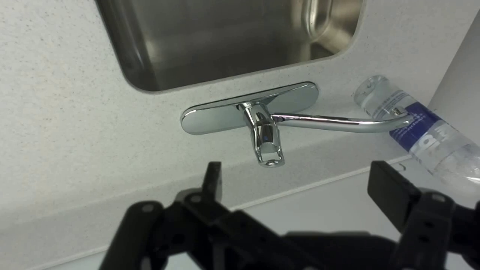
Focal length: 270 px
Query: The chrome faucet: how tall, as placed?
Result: 14.7 cm
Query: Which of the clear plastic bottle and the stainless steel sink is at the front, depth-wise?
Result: The clear plastic bottle
